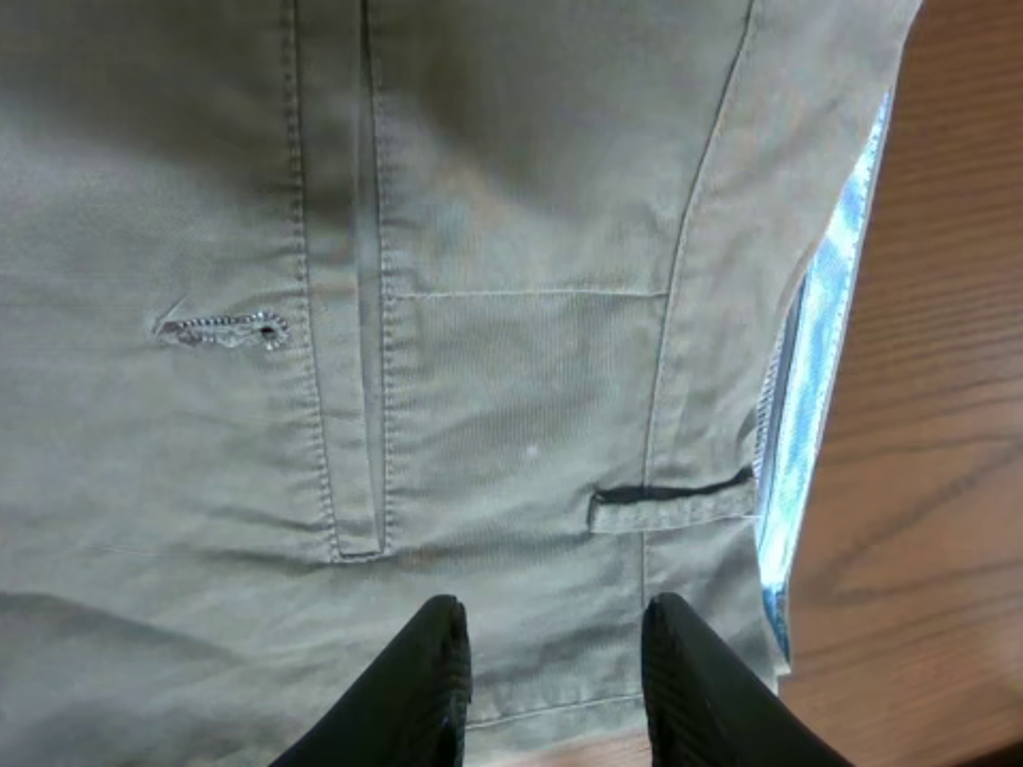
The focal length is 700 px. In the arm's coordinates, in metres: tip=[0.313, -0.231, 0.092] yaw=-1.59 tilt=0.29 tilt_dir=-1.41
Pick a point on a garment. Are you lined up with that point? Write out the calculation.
Garment: pixel (299, 427)
Spot straight below the gripper: (443, 360)
Error right in the image ~ -0.040 m
Error up in the image ~ -0.018 m
Image right, in the arm's axes = (cos(yaw), sin(yaw)) = (cos(-1.59), sin(-1.59)) = (-0.019, -1.000)
Image up, in the arm's axes = (-sin(yaw), cos(yaw)) = (1.000, -0.019)
Move = error right * image right + error up * image up = -0.040 * (-0.019, -1.000) + (-0.018) * (1.000, -0.019) = (-0.017, 0.040) m
Goal = tip + move = (0.313, -0.231) + (-0.017, 0.040) = (0.296, -0.191) m
Length of the move = sqrt((-0.017)**2 + 0.040**2) = 0.043 m
Lined up (within 0.02 m)? 0.043 >= 0.02, so no
